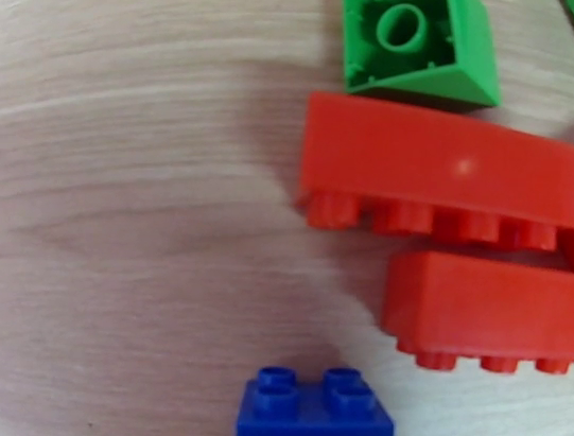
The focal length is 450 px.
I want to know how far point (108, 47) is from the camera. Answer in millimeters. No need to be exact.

116

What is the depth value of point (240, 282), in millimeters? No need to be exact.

111

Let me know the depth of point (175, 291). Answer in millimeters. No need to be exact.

111

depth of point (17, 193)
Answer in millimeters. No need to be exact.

112

